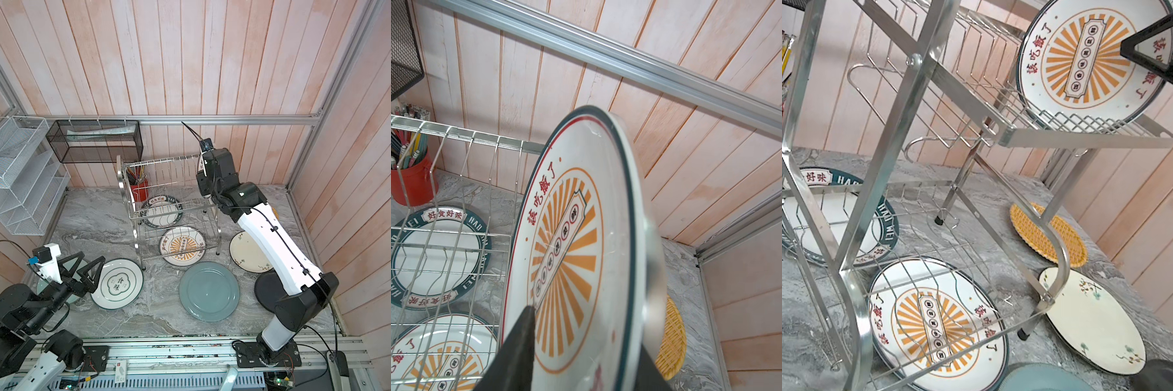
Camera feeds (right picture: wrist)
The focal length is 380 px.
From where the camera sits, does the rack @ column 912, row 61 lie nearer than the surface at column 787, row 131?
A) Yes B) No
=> A
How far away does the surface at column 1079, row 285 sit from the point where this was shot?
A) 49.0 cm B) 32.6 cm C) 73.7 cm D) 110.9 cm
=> C
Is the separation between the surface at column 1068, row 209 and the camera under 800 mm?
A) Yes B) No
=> B
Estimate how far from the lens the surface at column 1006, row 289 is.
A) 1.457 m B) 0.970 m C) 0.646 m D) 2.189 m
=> C
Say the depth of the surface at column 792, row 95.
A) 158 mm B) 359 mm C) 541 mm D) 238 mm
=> B
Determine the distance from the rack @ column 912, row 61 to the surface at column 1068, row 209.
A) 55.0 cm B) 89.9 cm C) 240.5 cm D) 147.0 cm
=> B
